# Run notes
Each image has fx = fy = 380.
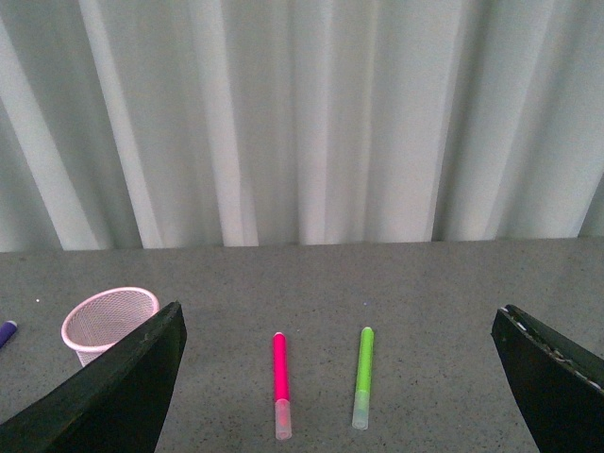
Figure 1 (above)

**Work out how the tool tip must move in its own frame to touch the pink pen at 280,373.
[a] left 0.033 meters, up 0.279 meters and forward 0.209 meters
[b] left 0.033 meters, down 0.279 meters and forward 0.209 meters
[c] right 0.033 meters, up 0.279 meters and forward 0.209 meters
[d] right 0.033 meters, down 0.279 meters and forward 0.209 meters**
b

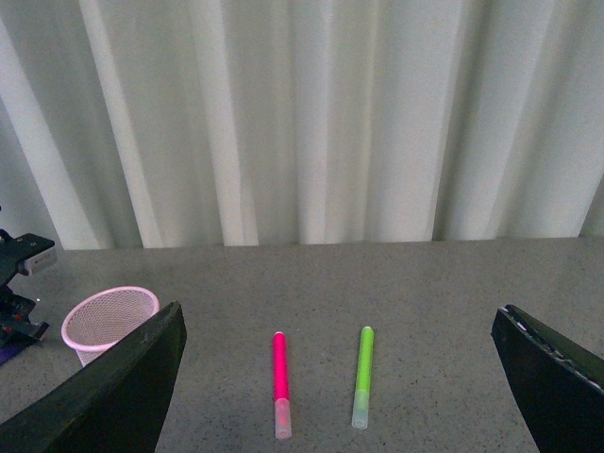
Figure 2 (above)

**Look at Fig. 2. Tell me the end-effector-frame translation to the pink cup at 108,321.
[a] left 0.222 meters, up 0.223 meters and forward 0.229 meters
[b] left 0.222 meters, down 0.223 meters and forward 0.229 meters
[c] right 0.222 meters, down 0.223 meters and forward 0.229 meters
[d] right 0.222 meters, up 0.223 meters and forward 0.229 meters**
b

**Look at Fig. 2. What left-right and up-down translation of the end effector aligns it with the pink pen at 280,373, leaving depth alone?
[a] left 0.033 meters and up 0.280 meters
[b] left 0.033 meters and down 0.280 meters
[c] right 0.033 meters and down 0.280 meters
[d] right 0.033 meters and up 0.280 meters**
b

